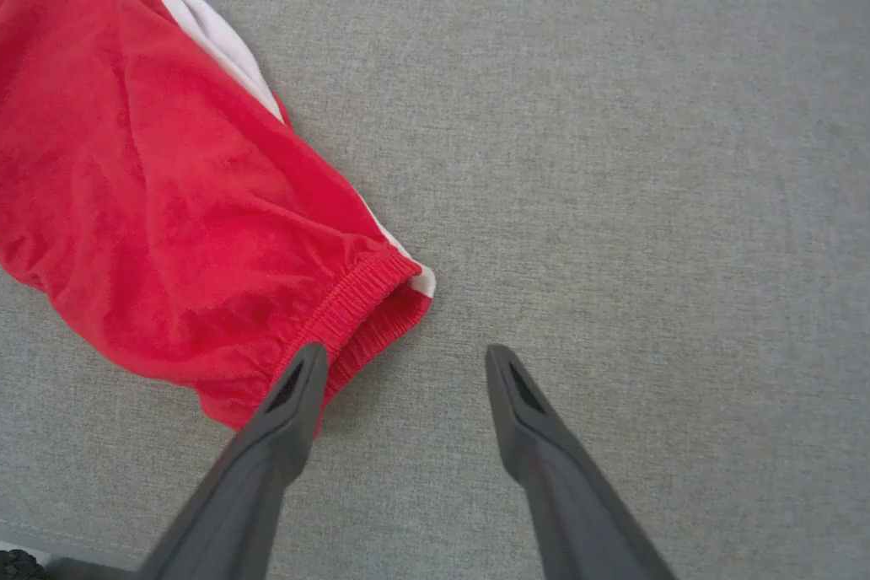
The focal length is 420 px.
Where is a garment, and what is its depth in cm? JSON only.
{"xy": [146, 210], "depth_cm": 18.5}
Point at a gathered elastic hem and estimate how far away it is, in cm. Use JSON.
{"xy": [365, 307], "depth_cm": 15.9}
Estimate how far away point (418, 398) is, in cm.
18.8
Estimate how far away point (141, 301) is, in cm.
18.0
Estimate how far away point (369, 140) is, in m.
0.209
